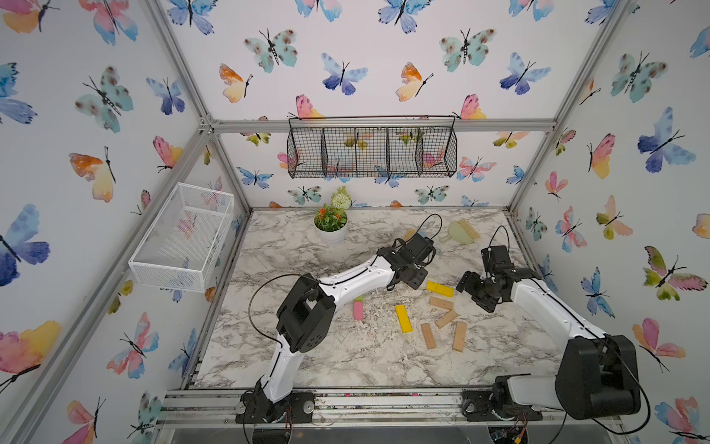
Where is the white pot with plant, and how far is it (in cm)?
(331, 219), 97.6 cm
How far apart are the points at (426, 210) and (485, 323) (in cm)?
53.0
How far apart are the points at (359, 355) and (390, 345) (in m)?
0.100
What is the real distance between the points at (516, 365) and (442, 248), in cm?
45.6
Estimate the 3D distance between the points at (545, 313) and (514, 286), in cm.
9.4
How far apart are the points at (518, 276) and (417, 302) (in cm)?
40.1
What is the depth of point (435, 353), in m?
0.849
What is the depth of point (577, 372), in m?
0.423
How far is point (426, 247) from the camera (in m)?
0.708
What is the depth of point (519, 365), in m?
0.830
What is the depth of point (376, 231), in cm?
115.9
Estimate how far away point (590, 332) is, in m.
0.453
